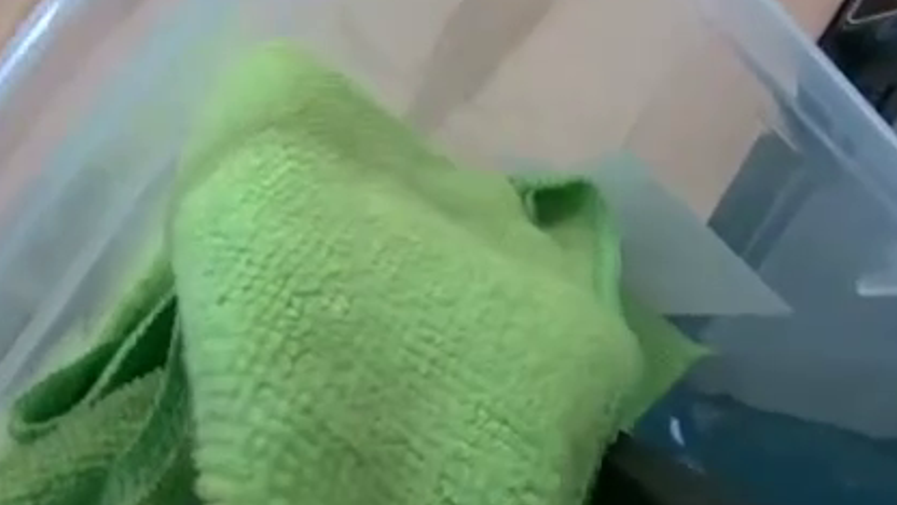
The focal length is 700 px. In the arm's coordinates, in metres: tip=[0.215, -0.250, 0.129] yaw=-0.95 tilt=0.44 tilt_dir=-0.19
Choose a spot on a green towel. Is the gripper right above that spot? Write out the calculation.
Green towel: pixel (374, 367)
Going straight down, the gripper lands at: (301, 362)
Gap right in the image ≈ -0.021 m (measured in the arm's xy plane; from this camera angle, the point appears right of the landing spot)
Gap up in the image ≈ 0.017 m
Image right, in the arm's axes = (cos(yaw), sin(yaw)) = (cos(-0.95), sin(-0.95)) = (0.582, -0.813)
Image up, in the arm's axes = (-sin(yaw), cos(yaw)) = (0.813, 0.582)
Move = gap right × image right + gap up × image up = -0.021 × (0.582, -0.813) + 0.017 × (0.813, 0.582) = (0.002, 0.027) m
Target = tip + move = (0.215, -0.250) + (0.002, 0.027) = (0.217, -0.223) m
Distance to move = √(0.002² + 0.027²) = 0.027 m
Lined up (within 0.02 m)? 0.027 ≥ 0.02, so no
